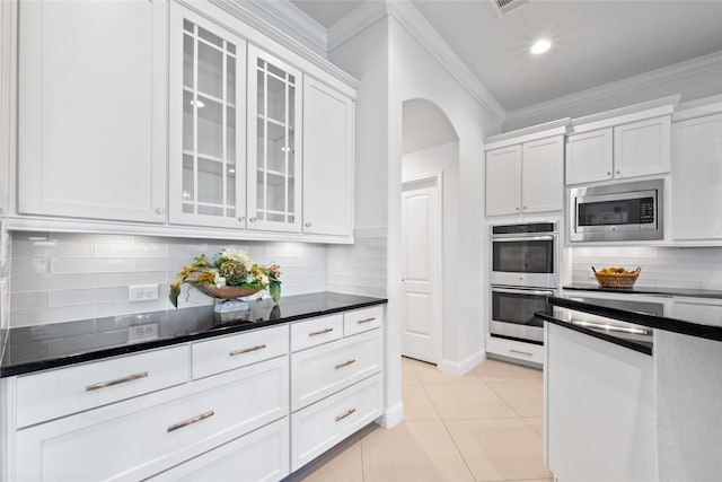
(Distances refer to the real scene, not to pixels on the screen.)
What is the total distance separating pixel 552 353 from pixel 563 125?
258cm

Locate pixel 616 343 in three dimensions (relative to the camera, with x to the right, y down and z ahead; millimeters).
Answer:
(973, 391, 1166)

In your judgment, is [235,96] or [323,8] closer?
[235,96]

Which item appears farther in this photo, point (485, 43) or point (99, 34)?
point (485, 43)

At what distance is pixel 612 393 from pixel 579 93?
143 inches

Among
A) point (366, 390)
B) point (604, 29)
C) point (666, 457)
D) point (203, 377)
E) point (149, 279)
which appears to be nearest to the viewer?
point (666, 457)

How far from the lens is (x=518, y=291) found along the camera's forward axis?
10.6ft

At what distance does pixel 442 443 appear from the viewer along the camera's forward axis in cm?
200

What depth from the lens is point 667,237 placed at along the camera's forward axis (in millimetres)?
2727

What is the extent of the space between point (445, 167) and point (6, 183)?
3.11 m

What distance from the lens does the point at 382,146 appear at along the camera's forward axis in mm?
2205

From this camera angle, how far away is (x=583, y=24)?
8.16ft

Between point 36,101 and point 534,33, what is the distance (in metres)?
3.27

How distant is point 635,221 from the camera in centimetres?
286

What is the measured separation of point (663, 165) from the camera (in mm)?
2717

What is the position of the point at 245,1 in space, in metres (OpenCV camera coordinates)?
(-0.79, -1.64, 2.10)

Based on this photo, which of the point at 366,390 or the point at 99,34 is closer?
the point at 99,34

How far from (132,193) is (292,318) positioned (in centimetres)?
93

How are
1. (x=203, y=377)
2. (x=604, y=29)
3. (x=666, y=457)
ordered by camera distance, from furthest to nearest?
(x=604, y=29), (x=203, y=377), (x=666, y=457)

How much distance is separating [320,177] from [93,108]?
1.21 m

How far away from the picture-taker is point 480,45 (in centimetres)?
275

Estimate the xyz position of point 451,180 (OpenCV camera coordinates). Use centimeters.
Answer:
(95, -64, 320)

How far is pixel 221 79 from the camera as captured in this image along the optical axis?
167 cm
